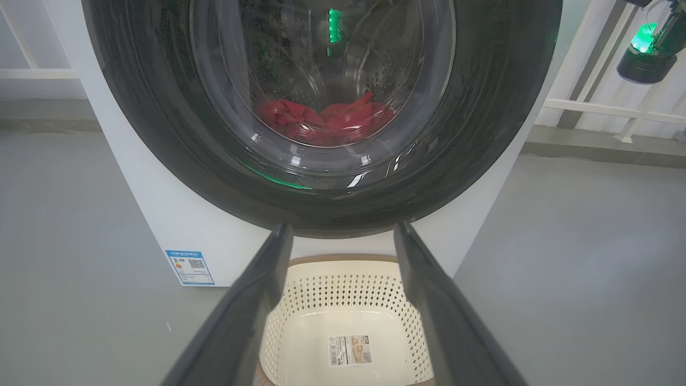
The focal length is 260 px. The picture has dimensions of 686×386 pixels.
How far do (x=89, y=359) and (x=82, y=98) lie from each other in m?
1.084

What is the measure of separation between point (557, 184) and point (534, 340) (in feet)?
2.776

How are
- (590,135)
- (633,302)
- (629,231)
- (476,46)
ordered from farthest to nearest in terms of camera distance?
(590,135), (629,231), (633,302), (476,46)

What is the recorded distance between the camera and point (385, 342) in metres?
0.498

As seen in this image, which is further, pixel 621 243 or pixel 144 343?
pixel 621 243

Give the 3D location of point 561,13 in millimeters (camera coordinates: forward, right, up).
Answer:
(247, 220, 196)

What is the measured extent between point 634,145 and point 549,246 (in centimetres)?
106.3

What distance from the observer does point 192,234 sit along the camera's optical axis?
1.430 feet

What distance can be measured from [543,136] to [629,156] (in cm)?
44.9

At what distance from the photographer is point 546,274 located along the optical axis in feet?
2.320

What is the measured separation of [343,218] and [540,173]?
1.165 meters

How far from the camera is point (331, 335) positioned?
0.493 m

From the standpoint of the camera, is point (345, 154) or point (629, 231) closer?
point (345, 154)

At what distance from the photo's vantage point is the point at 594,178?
1.174 m

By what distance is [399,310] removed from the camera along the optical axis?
53.2 centimetres

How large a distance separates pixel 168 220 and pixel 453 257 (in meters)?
0.500

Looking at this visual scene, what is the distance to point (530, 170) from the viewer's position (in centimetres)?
115.0

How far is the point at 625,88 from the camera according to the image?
1150 millimetres

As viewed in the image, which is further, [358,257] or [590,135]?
[590,135]

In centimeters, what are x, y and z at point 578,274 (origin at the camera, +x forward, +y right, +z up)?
(72.3, 67.1, -19.5)

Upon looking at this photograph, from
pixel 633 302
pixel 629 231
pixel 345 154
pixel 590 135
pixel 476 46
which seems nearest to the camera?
pixel 476 46

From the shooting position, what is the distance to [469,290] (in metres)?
0.622

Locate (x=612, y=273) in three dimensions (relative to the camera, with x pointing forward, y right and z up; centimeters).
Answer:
(74.9, 81.2, -20.0)
